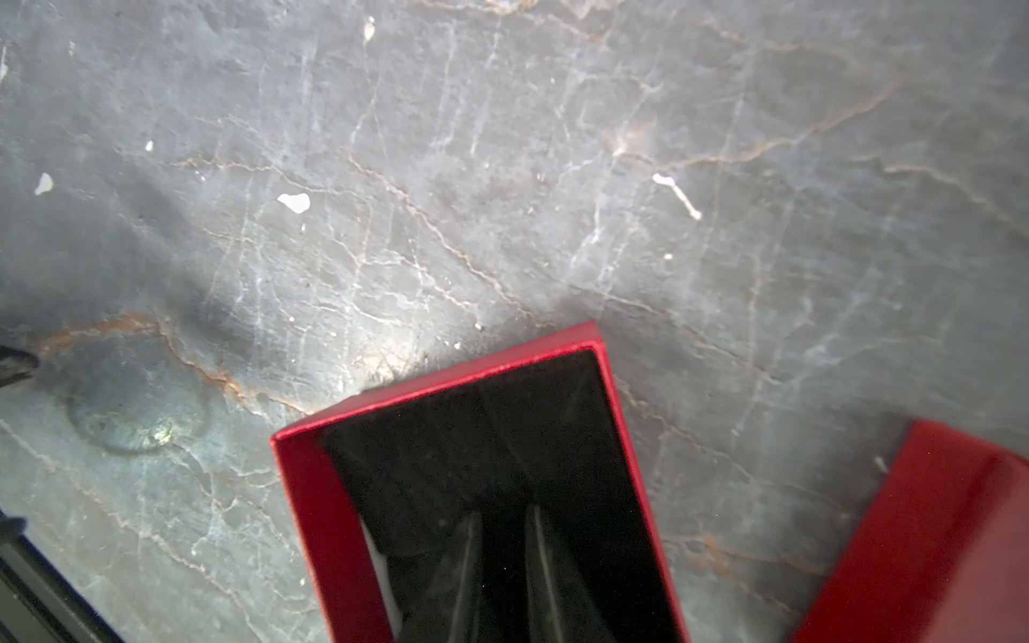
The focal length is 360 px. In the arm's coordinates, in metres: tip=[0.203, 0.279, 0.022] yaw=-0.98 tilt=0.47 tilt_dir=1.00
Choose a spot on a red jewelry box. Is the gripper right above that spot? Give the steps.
Red jewelry box: pixel (327, 516)
Going straight down, the gripper lands at: (512, 507)
Offset right in the picture ~ -0.054 m
Offset up in the picture ~ -0.003 m
Picture right, in the arm's axes = (cos(yaw), sin(yaw)) = (cos(-0.98), sin(-0.98)) = (0.557, -0.830)
Picture up, in the arm's axes = (-sin(yaw), cos(yaw)) = (0.830, 0.557)
Move = offset right * picture right + offset up * picture up = -0.054 * (0.557, -0.830) + (-0.003) * (0.830, 0.557) = (-0.033, 0.043) m
Target = tip + move = (0.203, 0.279) + (-0.033, 0.043) = (0.170, 0.322) m
Length of the move = sqrt((-0.033)**2 + 0.043**2) = 0.054 m
Lined up (within 0.02 m)? 0.054 >= 0.02, so no
